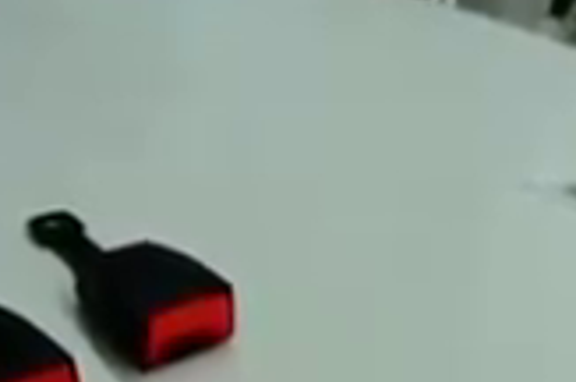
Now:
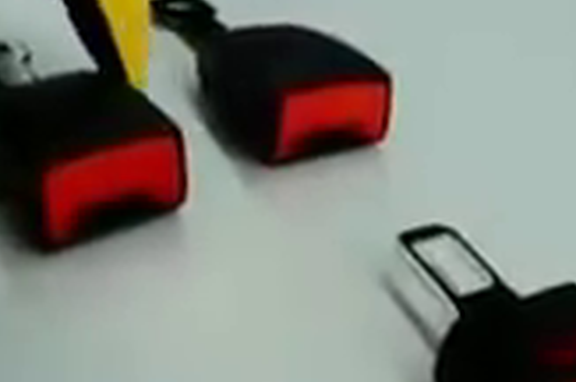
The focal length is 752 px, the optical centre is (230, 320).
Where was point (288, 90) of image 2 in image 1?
[152, 308]
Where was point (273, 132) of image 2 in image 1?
[144, 343]
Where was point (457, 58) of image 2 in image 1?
[291, 243]
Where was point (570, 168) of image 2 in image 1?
[389, 333]
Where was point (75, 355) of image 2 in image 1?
out of view
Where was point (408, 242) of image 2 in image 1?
out of view
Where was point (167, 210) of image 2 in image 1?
out of view
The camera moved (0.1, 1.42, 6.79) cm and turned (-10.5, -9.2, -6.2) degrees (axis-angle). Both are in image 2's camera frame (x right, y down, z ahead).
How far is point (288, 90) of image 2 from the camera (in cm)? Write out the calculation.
Match in image 1: (152, 308)
Lens distortion: too large to triangulate
Estimated depth: about 24.2 cm
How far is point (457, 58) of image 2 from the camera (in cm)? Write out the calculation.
Match in image 1: (291, 243)
Lens distortion: too large to triangulate
Estimated depth: about 34.0 cm
